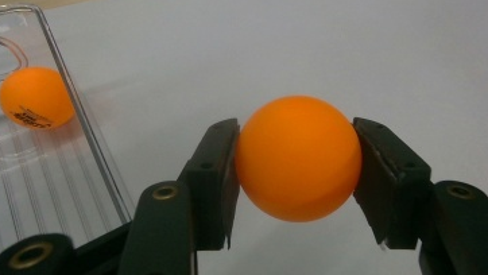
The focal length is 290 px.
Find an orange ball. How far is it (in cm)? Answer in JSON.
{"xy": [35, 103], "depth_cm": 17.2}
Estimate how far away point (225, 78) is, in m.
0.250
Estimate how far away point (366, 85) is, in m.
0.273
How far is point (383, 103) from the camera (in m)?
0.265
